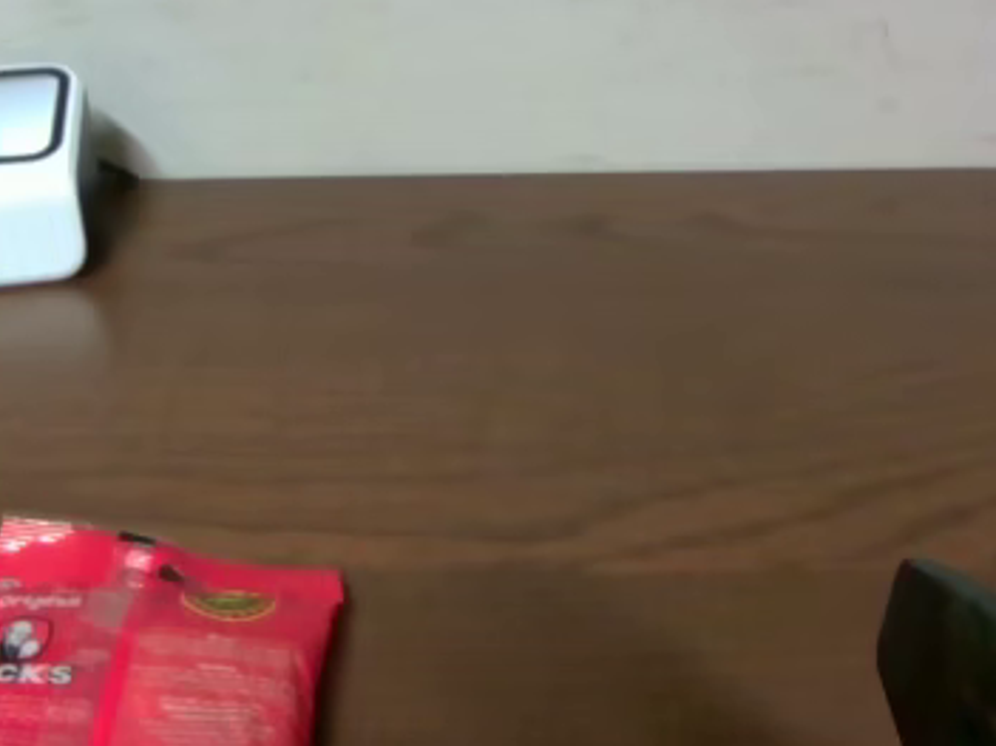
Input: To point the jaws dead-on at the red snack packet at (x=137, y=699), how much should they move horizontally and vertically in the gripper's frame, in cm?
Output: left: 6.9; down: 11.6
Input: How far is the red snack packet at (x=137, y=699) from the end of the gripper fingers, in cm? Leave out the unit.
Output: 16.9
